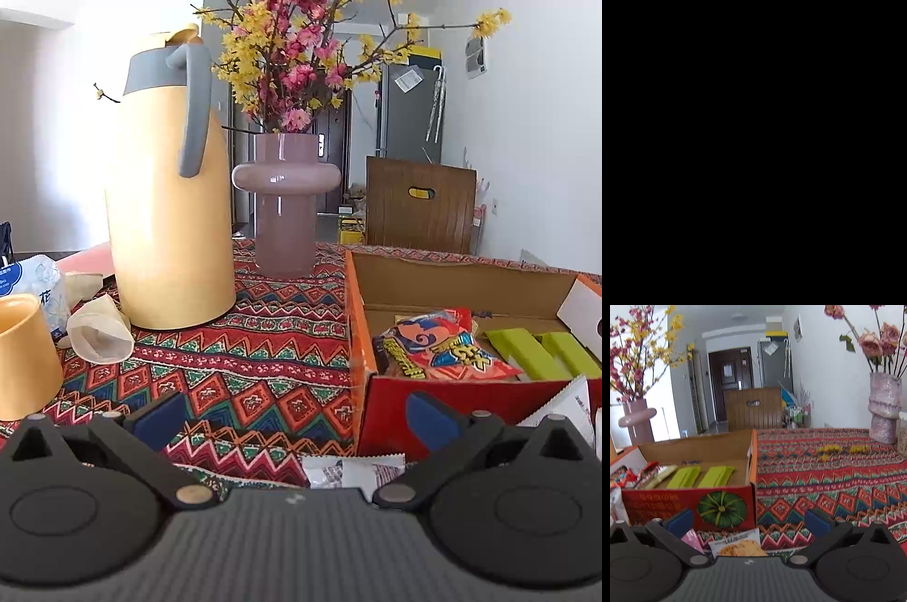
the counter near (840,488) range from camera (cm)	26.6
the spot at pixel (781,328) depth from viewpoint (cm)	292.9
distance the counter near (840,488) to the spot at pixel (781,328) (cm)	386.9
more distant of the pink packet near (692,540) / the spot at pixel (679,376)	spot at pixel (679,376)
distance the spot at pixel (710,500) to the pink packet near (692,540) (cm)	4.9
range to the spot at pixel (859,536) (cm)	6.9
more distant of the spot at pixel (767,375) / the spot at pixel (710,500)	spot at pixel (767,375)
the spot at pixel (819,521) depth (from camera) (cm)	9.9
